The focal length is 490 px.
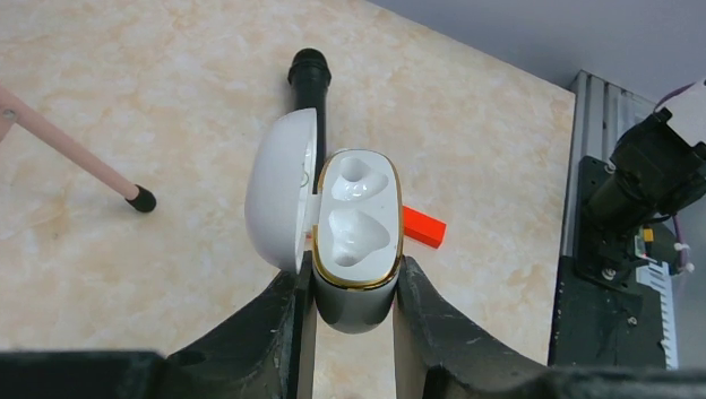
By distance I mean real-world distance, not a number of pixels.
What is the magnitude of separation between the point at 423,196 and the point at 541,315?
0.171 meters

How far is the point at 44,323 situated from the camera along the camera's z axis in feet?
1.194

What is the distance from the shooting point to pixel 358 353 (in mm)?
411

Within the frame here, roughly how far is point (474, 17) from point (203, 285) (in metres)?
0.613

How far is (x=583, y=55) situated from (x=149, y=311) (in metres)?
0.721

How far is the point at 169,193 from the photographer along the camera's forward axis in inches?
18.11

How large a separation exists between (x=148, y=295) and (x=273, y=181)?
1.071 ft

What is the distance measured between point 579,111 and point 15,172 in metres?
0.701

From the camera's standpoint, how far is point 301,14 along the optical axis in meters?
0.696

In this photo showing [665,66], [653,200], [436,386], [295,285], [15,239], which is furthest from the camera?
[665,66]

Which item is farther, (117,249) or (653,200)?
(653,200)

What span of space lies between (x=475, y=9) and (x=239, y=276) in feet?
1.921

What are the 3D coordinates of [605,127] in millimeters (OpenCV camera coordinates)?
(366, -105, 705)

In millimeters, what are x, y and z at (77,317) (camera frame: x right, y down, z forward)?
(-212, 91, 373)

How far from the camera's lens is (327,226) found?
0.123m

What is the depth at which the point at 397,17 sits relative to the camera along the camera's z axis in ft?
2.483

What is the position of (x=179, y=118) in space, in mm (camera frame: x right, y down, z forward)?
(-185, -87, 520)

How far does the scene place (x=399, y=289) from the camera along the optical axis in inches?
4.45

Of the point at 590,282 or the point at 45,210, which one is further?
the point at 590,282

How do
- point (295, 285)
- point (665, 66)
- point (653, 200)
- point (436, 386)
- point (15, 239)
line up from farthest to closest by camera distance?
point (665, 66)
point (653, 200)
point (15, 239)
point (295, 285)
point (436, 386)

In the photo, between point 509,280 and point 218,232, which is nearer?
point 218,232

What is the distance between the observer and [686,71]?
2.390 ft

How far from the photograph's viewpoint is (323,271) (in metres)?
0.116
